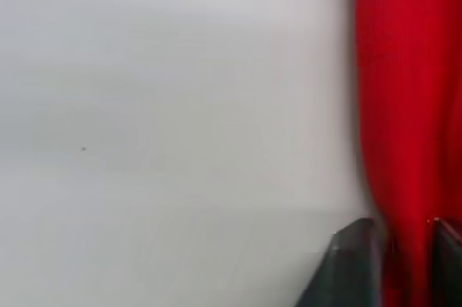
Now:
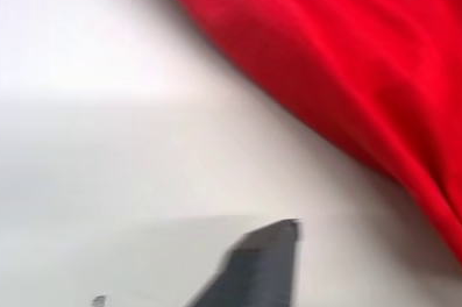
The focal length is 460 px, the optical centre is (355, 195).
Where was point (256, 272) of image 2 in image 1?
on the gripper
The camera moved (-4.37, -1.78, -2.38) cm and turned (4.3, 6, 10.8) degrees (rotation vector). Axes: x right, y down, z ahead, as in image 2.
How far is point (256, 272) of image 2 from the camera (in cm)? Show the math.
Match in image 1: it moves with the camera, so can't triangulate
Estimated depth ≈ 7.0 cm
